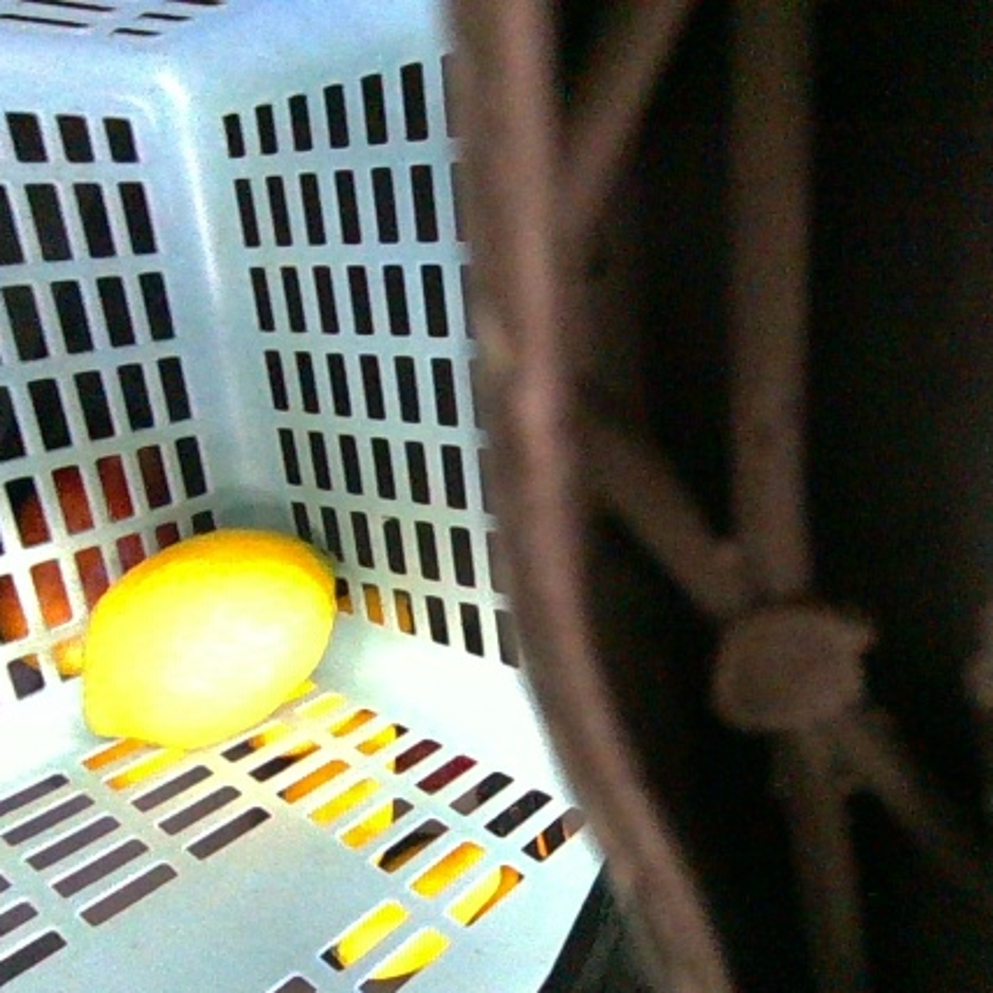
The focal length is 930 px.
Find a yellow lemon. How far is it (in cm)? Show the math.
Pixel: (205, 631)
Opposite edges: (210, 533), (210, 745)
Span in pixels = 745 - 533 = 212 px
Physical span ≈ 6.7 cm
Depth = focal length · physical span / span in pixels = 930 · 6.7 / 212 = 29.4 cm
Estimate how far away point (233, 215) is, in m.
0.284
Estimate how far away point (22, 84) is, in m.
0.244
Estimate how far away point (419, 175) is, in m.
0.246
